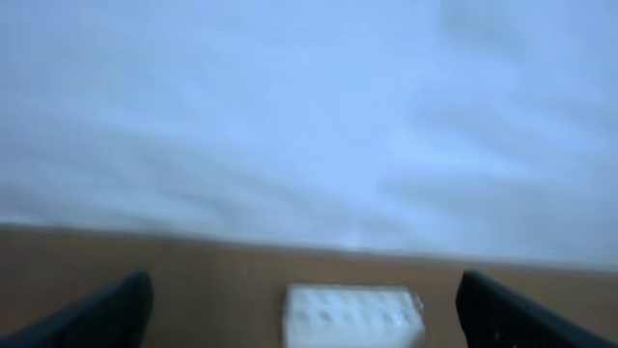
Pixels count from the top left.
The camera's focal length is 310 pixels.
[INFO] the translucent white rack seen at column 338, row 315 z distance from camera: 425 mm
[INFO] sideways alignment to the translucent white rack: right by 41 mm
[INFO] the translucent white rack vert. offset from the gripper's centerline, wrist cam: down by 285 mm
